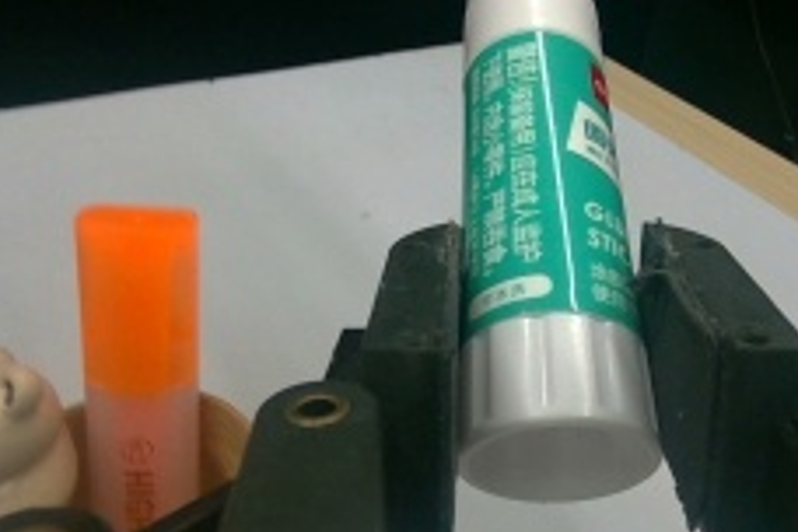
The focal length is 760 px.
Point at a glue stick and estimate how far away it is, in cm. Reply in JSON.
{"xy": [554, 407], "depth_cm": 7.5}
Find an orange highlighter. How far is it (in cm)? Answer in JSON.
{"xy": [134, 239], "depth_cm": 15.4}
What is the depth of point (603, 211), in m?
0.091
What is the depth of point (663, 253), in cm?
8.8
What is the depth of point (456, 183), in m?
0.435
